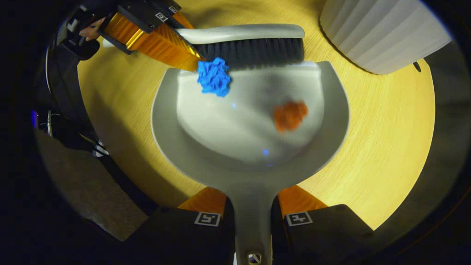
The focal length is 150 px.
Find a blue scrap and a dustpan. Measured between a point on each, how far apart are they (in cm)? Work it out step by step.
Blue scrap: pixel (214, 77), depth ≈ 16.0 cm
Dustpan: pixel (214, 137), depth ≈ 16.0 cm
Difference across the image ≈ 7.7 cm
Depth difference = 16.0 - 16.0 = 0.0 cm
Distance = sqrt(difference across the image^2 + depth difference^2) = sqrt(7.7^2 + 0.0^2) = 7.7 cm
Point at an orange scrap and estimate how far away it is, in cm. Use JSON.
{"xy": [289, 115], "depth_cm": 16.5}
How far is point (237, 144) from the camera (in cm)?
15.9
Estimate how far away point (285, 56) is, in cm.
16.1
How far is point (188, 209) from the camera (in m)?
0.074
